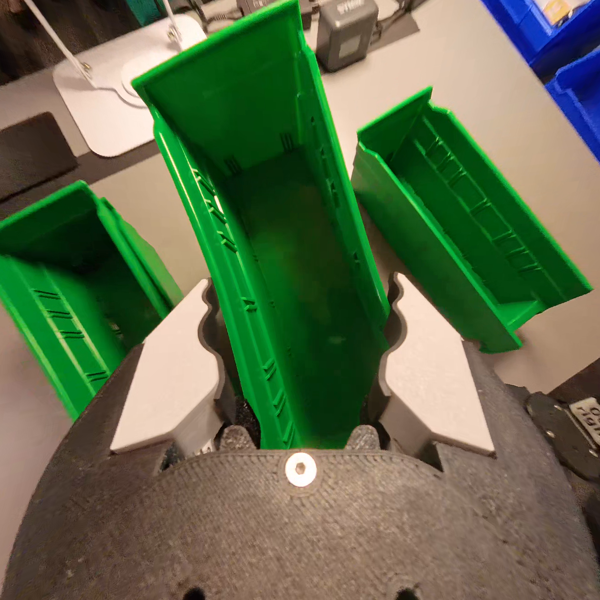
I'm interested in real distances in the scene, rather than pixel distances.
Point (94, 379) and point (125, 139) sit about 331 mm from each other.
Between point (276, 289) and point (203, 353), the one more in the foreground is point (203, 353).
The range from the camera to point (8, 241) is 222 mm.
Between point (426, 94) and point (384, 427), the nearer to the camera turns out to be point (384, 427).
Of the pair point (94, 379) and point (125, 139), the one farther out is point (125, 139).
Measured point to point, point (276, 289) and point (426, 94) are 279 mm apart.
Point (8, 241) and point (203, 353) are 275 mm apart.
